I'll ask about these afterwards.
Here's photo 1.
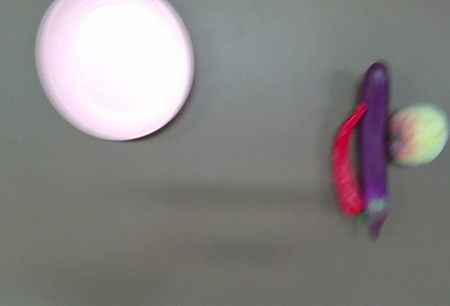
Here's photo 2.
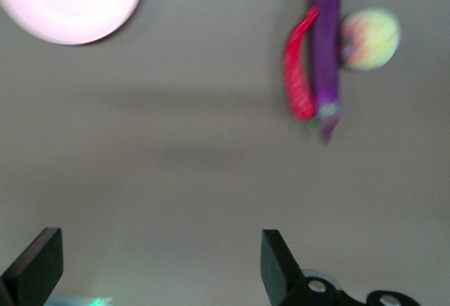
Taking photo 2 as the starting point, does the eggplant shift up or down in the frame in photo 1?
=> down
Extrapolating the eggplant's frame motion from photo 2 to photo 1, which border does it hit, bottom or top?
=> bottom
